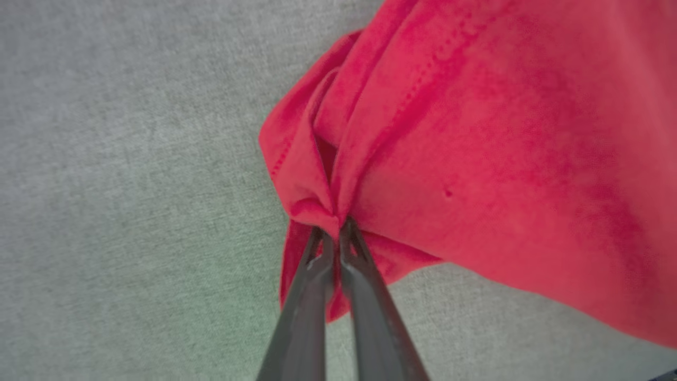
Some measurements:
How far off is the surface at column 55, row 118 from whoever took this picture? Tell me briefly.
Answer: Around 94 millimetres.
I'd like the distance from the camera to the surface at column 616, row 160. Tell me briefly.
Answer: Somewhere near 99 millimetres.
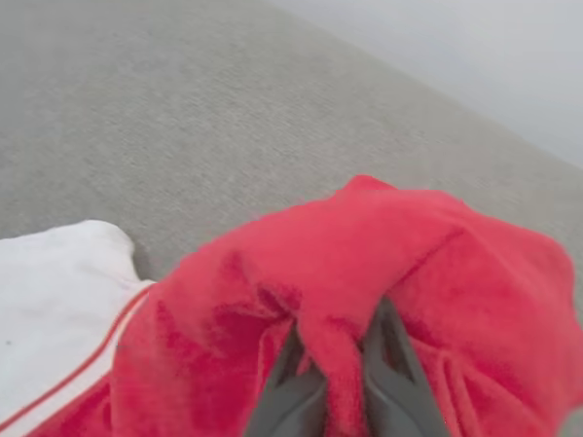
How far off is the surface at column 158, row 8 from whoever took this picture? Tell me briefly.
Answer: Around 437 millimetres.
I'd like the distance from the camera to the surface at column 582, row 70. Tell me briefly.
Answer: Somewhere near 434 millimetres.
